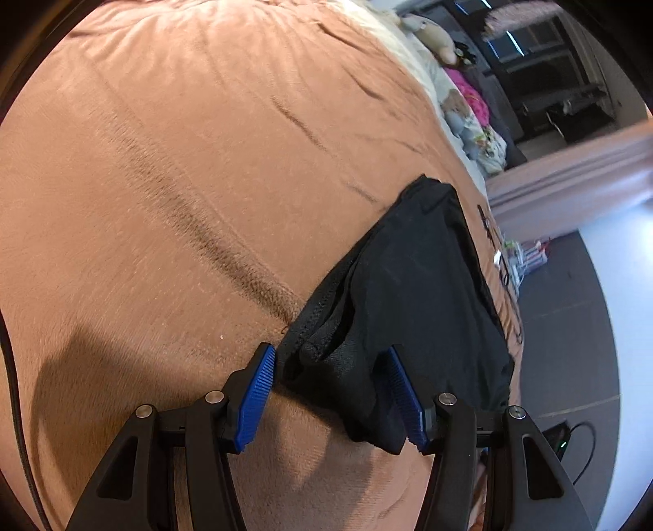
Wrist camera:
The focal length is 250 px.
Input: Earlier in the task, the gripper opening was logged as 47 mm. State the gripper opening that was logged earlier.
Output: 47 mm
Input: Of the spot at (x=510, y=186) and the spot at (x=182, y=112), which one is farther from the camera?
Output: The spot at (x=510, y=186)
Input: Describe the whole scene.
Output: A wide-angle view shows a crumpled black cloth item lying on a soft orange-brown cover, with two black gripper fingers with blue pads reaching towards it. Plush toys and patterned fabric sit near the top, and a grey floor and a pale wall are visible on the right.
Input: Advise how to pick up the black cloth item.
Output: Pinch a raised fold and lift gently.
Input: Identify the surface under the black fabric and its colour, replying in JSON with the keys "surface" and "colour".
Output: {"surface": "soft bedspread or blanket", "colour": "orange-brown"}
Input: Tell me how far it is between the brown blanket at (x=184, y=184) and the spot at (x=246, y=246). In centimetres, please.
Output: About 4.0 centimeters
